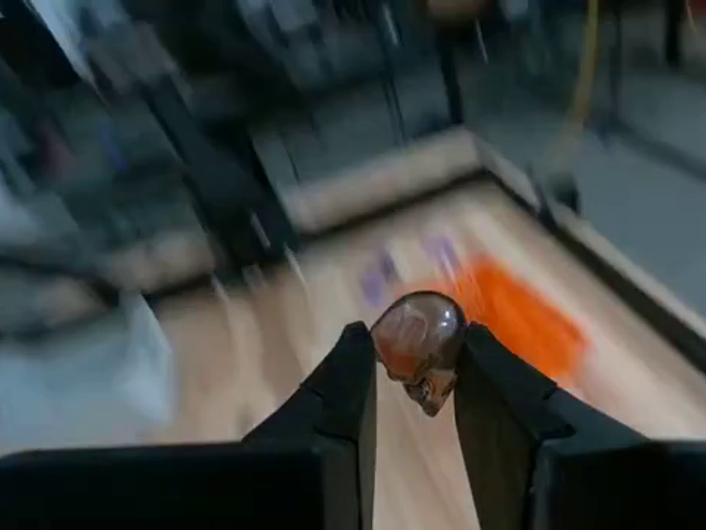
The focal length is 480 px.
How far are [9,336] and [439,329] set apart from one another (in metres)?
0.797

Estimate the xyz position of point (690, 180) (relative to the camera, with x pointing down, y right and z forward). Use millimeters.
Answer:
(-362, 1445, 1939)

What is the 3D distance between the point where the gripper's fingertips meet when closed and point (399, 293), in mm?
473

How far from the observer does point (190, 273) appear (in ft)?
2.358

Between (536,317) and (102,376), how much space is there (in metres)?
0.513

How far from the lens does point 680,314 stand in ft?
1.385

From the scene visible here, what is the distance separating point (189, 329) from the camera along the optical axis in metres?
0.641

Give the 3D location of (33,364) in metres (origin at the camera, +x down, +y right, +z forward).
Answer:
(0.117, -0.376, 0.577)

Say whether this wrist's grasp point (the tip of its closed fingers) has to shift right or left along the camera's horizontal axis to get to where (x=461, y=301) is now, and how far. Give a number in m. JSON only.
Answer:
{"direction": "right", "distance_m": 0.098}

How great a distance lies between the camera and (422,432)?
42.2 cm

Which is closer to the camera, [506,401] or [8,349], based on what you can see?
[506,401]

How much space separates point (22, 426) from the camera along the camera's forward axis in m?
0.461

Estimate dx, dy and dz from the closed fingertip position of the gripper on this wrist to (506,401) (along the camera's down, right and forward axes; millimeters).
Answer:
(2, 6, -40)

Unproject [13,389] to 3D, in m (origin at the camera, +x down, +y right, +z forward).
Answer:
(0.143, -0.389, 0.563)

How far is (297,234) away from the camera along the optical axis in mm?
719

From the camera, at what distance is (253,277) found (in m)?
0.683

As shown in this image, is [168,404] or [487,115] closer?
[168,404]

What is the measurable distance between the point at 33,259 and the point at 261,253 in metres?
0.276

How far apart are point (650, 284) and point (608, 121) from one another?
2457 millimetres

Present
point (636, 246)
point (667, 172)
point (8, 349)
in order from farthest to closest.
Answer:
point (667, 172)
point (636, 246)
point (8, 349)

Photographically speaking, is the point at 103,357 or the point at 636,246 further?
the point at 636,246

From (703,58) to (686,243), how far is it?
1.928 metres

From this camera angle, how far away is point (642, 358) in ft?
1.362

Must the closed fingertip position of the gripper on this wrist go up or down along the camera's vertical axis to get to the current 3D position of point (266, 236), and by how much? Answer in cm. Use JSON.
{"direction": "up", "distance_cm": 5.9}

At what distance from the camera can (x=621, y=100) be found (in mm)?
2670

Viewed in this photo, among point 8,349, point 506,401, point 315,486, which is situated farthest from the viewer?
point 8,349

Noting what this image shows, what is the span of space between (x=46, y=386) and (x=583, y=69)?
349.4 cm
